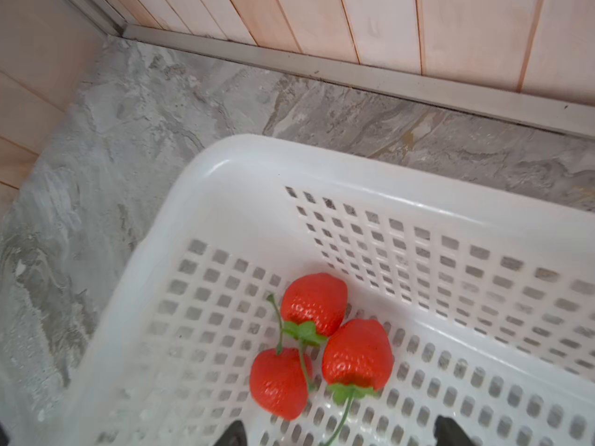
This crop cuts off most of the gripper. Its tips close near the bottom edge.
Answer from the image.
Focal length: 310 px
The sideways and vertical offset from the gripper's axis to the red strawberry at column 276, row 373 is 4cm left and 5cm down.
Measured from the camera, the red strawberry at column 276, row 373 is 19cm away.
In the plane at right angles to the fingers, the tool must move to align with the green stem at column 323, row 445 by 1cm left and 10cm down.
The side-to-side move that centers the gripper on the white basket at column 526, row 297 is 7cm right.
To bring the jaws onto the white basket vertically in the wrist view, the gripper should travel 2cm up.
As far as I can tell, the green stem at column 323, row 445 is 20cm from the camera.
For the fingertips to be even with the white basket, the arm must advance 4cm.
